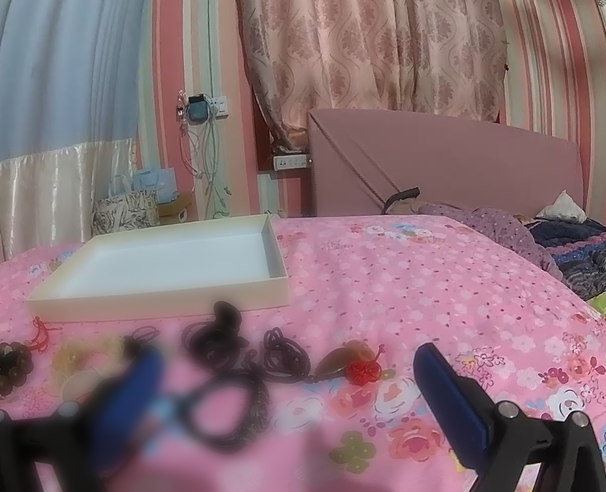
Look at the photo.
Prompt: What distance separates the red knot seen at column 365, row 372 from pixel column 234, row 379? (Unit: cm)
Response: The Euclidean distance from the red knot seen at column 365, row 372 to pixel column 234, row 379 measures 9.8 centimeters.

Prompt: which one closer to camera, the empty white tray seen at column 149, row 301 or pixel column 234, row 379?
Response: In the comparison between the empty white tray seen at column 149, row 301 and pixel column 234, row 379, the closer to the camera is pixel column 234, row 379.

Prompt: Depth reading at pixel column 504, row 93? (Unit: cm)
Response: The camera is separated from pixel column 504, row 93 by 130.5 centimeters.

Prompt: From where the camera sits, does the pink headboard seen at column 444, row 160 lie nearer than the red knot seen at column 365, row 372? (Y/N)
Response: N

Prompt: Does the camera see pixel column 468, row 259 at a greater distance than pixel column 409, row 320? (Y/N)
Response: Y

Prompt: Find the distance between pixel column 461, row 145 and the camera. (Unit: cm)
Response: The range from the camera to pixel column 461, row 145 is 128.6 centimeters.

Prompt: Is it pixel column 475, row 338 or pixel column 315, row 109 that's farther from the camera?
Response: From the camera's viewpoint, the farther of pixel column 475, row 338 and pixel column 315, row 109 is pixel column 315, row 109.

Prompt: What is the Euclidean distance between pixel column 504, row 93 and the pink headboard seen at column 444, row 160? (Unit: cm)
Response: The distance from pixel column 504, row 93 to the pink headboard seen at column 444, row 160 is 71.1 centimeters.

